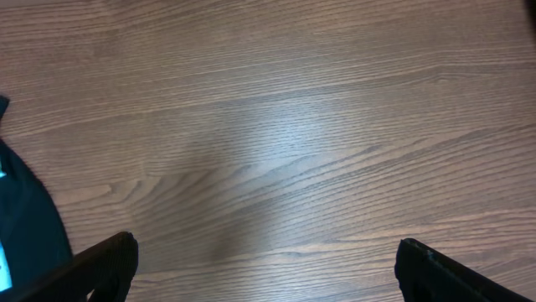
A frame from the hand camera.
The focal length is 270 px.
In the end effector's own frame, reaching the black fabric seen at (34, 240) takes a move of 11.8 inches to the left, 7.1 inches down and 7.4 inches forward.
